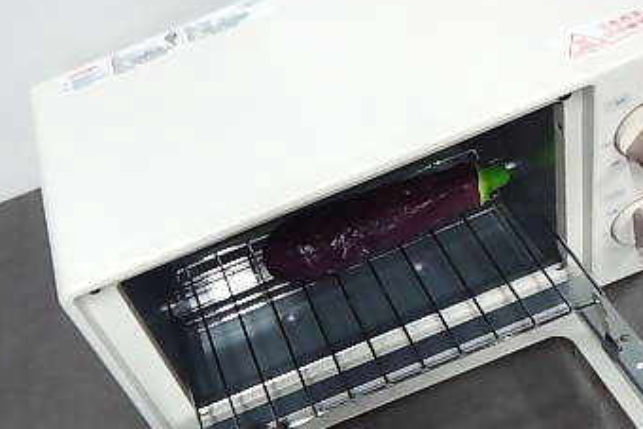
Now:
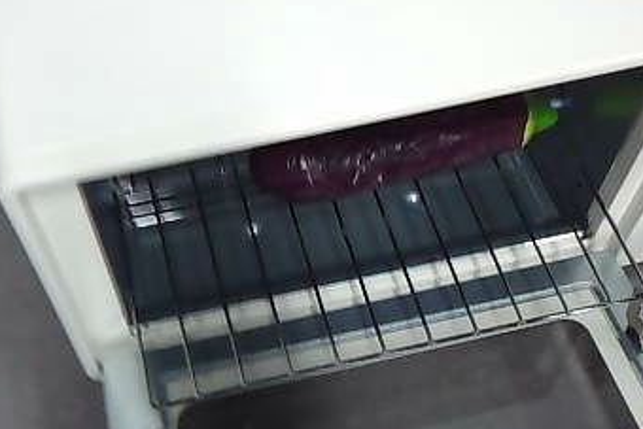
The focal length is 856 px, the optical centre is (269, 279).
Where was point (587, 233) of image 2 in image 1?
[562, 264]
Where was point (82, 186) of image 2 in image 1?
[123, 285]
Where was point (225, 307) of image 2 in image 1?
[264, 382]
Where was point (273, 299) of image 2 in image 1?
[300, 369]
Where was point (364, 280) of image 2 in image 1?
[371, 341]
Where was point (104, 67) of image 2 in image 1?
[126, 205]
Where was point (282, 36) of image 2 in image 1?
[247, 157]
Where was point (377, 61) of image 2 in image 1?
[314, 158]
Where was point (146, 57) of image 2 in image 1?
[154, 192]
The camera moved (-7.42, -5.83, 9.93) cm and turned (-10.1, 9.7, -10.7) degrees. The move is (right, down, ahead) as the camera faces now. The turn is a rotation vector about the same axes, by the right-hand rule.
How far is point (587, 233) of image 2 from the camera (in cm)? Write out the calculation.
In image 1: (562, 264)
Lens distortion: small
With the camera's turn undone = (562, 264) rotated by (10.1, -9.7, 10.7) degrees = (422, 156)
Parallax in x = 422 − 587 = -165 px
Pixels from centre = 422 − 269 = 153 px
Depth = (focal length × move right − pixels from centre × move ahead) / parallax = (856 × (-7.42) − 153 × 9.93) / (-165) = (-6351.52 − 1519.29) / (-165) = -7870.81 / (-165) = 47.7 cm
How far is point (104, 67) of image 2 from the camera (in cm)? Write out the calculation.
In image 1: (126, 205)
Lens distortion: small
With the camera's turn undone = (126, 205) rotated by (10.1, -9.7, 10.7) degrees = (-4, 1)
Parallax in x = -4 − 104 = -108 px
Pixels from centre = -4 − 269 = -273 px
Depth = (focal length × move right − pixels from centre × move ahead) / parallax = (856 × (-7.42) − (-273) × 9.93) / (-108) = (-6351.52 − (-2710.89)) / (-108) = -3640.63 / (-108) = 33.7 cm
